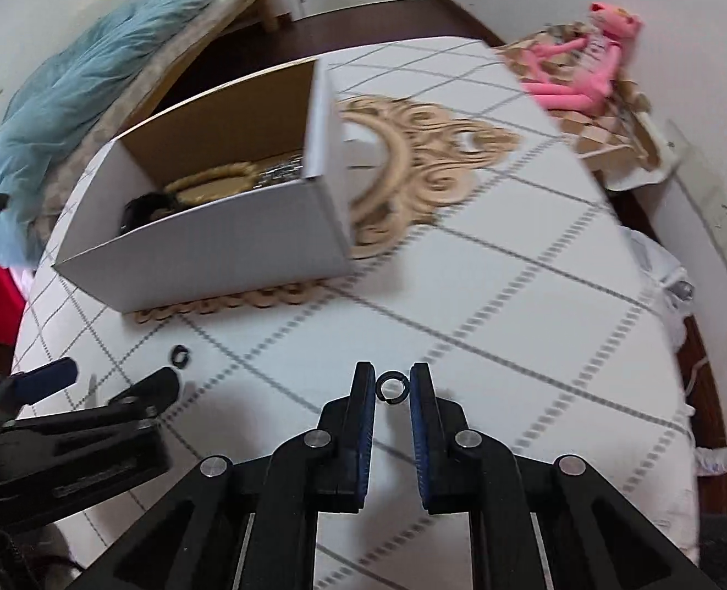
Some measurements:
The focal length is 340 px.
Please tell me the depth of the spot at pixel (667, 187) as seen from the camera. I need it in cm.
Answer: 44.2 cm
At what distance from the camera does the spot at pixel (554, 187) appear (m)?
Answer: 0.181 m
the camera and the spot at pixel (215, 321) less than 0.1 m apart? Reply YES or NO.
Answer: NO
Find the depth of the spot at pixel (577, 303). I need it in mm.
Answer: 147 mm
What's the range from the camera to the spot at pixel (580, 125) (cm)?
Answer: 50.0 cm
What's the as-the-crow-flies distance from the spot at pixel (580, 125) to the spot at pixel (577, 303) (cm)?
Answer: 57.7 cm
